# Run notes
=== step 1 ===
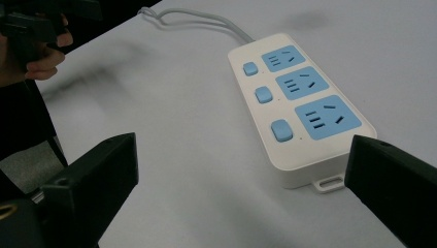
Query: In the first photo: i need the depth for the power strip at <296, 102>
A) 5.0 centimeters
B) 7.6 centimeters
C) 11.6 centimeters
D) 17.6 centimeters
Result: D)
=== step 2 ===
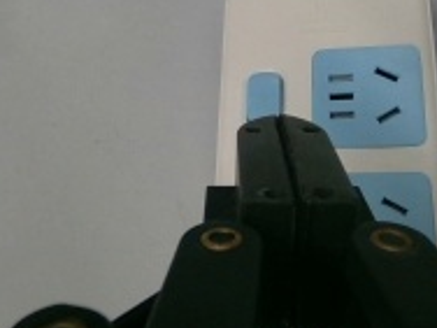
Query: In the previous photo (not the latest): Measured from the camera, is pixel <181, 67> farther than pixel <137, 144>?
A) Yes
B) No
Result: A)
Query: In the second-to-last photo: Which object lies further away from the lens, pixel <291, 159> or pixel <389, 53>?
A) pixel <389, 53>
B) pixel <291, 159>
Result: A)
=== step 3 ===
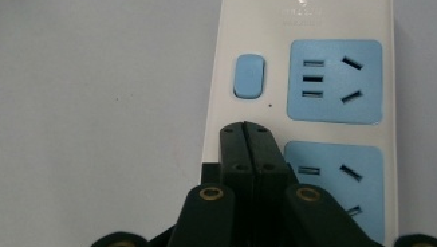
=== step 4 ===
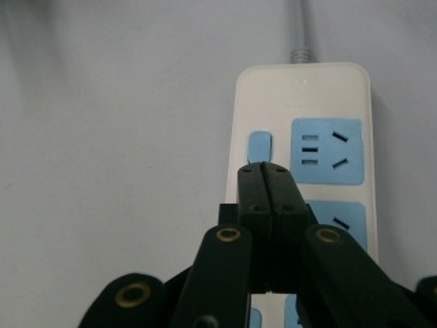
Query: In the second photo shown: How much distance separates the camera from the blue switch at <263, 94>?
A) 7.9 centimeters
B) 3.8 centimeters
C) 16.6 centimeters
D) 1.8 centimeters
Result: C)
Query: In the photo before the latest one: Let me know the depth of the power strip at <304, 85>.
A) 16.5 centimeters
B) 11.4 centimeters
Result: B)
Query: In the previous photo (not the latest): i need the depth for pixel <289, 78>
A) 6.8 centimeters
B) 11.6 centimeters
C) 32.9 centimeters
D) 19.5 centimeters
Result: B)
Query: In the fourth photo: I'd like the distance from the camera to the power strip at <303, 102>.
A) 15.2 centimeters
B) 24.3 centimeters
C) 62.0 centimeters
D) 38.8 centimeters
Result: A)
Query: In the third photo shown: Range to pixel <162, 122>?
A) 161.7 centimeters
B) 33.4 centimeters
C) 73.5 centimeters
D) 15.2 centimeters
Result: D)
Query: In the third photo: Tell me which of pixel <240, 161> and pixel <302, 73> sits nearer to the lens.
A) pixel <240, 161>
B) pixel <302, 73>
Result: A)
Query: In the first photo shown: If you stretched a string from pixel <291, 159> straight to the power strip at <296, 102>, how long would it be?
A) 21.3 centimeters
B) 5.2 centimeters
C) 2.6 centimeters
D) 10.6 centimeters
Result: B)
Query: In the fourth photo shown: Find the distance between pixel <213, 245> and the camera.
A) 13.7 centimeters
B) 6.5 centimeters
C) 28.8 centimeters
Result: B)
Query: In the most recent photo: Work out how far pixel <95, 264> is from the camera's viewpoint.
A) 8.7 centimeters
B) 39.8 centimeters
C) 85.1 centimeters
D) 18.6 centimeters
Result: D)
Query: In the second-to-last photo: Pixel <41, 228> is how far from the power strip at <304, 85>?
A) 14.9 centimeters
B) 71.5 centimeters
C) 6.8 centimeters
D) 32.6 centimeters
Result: A)
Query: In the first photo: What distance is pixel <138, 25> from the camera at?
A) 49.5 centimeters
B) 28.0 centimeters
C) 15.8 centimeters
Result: A)
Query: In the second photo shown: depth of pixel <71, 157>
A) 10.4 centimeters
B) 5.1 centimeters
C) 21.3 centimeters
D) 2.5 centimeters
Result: C)
